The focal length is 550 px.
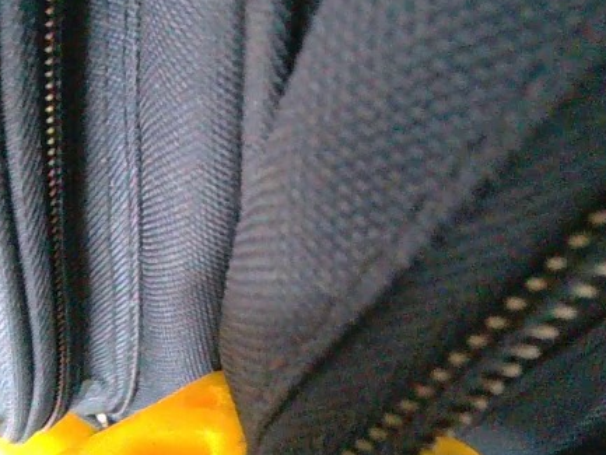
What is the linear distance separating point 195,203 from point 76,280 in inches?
1.42

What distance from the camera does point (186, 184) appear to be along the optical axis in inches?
3.32

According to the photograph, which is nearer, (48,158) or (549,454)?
(48,158)

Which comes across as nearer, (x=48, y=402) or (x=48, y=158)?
(x=48, y=158)

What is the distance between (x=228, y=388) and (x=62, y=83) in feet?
0.180

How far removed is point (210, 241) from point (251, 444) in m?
0.031

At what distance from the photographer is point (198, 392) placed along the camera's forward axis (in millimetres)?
82

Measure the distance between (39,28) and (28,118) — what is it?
0.048 feet

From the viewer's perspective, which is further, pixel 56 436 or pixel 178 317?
pixel 56 436

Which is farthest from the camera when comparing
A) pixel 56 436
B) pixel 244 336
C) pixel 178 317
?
pixel 56 436

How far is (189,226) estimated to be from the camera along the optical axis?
0.088 metres

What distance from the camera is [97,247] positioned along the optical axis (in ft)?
0.326

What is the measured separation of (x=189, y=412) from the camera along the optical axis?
76 millimetres

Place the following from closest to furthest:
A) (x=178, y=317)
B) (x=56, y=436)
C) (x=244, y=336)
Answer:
1. (x=244, y=336)
2. (x=178, y=317)
3. (x=56, y=436)

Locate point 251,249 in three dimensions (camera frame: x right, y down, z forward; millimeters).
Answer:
(-7, 3, 69)

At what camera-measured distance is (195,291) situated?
3.67 inches

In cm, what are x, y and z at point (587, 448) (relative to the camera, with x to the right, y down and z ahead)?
(5.3, 4.1, 11.0)

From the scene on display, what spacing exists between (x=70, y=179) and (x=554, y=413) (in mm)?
96

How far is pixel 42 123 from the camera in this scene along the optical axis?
3.37 inches

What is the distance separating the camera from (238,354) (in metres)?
0.075

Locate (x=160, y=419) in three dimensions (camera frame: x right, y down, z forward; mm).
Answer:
(-19, 26, 73)

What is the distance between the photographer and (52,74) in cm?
8.2
